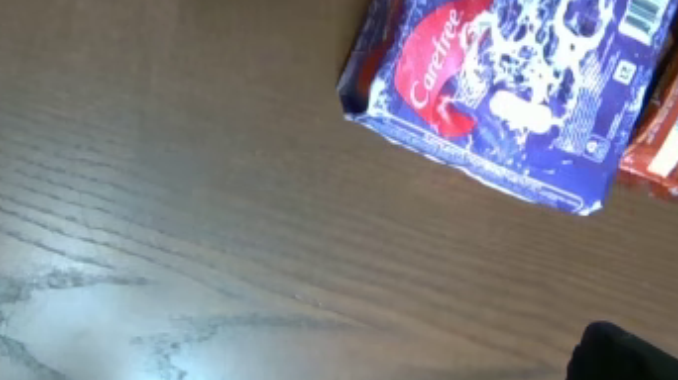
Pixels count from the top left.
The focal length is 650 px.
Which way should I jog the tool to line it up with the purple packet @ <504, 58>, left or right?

right

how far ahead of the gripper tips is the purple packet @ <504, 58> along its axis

roughly 17.3 centimetres

